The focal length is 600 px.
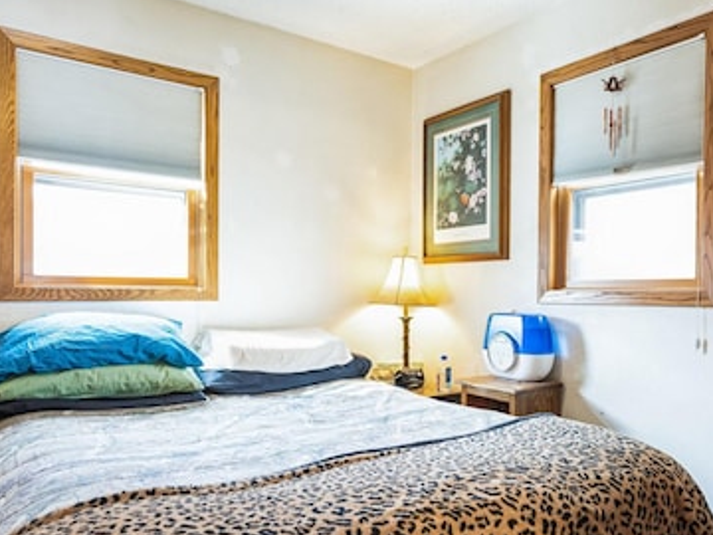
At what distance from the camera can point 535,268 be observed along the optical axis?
3.03 meters

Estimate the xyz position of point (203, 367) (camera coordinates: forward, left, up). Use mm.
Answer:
(2734, 656, -447)

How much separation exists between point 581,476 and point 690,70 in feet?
6.05

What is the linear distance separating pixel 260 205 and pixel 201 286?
535 mm

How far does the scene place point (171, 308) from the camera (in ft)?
10.1

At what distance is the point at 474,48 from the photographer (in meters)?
3.51

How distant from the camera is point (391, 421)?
80.7 inches

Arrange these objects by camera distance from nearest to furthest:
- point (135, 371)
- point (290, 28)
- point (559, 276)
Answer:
point (135, 371) < point (559, 276) < point (290, 28)

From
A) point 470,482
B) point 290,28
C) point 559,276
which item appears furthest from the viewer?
point 290,28

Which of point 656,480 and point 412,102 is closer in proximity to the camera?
point 656,480

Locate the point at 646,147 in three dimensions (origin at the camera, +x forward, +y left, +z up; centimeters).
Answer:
(255, -127, 52)

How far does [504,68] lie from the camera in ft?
10.9

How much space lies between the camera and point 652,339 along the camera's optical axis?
8.00ft

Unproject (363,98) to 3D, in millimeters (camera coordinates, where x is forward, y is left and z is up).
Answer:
(3753, -65, 995)

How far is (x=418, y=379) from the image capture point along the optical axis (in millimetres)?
3407

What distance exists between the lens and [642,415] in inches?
96.5

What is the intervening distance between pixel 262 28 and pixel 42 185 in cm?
136

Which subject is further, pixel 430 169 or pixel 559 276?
pixel 430 169

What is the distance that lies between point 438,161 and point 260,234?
117 cm

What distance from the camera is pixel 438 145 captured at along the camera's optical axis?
372cm

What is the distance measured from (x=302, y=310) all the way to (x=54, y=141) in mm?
1374

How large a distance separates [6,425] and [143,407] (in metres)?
0.42

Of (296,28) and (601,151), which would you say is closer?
(601,151)
